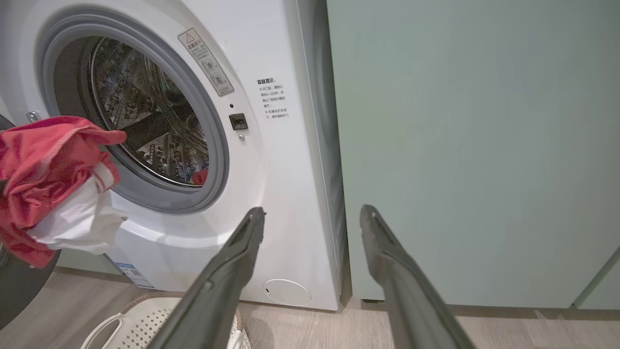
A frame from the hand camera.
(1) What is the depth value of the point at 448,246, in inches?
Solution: 15 in.
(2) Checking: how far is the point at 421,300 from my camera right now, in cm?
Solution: 6 cm.
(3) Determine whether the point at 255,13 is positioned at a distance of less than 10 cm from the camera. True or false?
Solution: False.
